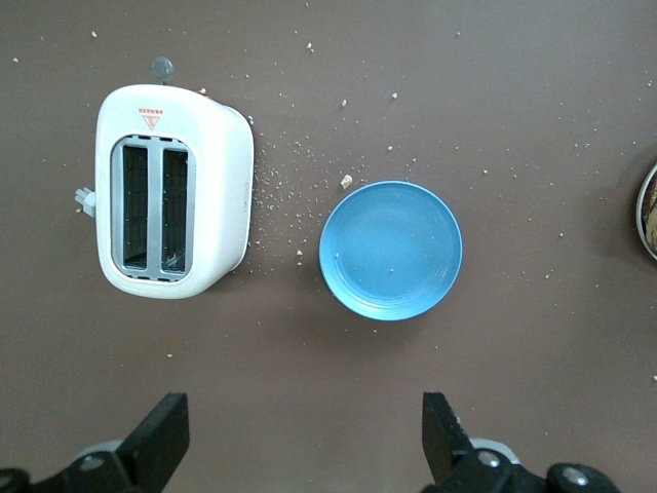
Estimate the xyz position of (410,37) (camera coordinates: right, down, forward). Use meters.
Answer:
(0.102, -0.279, 0.516)

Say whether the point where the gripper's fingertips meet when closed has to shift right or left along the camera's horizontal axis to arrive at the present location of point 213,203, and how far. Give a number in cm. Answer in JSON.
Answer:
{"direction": "left", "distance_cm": 11.2}

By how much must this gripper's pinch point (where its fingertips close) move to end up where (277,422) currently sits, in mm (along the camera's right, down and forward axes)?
(-76, 210, 465)

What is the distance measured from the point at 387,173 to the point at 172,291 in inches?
12.44

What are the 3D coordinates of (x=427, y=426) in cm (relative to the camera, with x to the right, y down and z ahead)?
(3.4, 6.2, 13.9)

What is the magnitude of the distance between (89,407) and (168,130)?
494mm

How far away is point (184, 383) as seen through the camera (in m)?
0.62

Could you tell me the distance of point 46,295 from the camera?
0.59 meters

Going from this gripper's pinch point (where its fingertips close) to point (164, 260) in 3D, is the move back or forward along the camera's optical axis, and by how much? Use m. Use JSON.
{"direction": "forward", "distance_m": 0.259}

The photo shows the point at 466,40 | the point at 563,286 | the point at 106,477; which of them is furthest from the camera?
the point at 563,286

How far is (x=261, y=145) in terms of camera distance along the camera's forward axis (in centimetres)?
54.6

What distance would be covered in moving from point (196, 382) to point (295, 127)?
413 mm

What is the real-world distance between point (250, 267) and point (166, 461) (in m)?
0.46

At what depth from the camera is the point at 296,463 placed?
643 mm

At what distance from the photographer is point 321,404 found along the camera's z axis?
621 mm

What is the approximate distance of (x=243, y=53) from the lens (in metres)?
0.52

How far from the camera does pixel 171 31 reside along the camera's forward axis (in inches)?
20.44

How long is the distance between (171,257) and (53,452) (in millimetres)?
478

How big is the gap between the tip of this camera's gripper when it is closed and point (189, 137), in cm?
31.2

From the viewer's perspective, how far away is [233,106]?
1.760 feet

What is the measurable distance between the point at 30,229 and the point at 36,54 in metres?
0.24

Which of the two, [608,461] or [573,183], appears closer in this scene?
[573,183]

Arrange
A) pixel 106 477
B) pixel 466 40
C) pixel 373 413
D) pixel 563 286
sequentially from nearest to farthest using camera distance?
pixel 106 477 → pixel 466 40 → pixel 563 286 → pixel 373 413

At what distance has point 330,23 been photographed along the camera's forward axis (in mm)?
515

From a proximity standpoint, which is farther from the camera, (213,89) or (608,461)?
(608,461)

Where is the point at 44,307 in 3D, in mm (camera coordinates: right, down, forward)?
(-435, 86, 597)

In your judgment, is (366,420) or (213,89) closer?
(213,89)
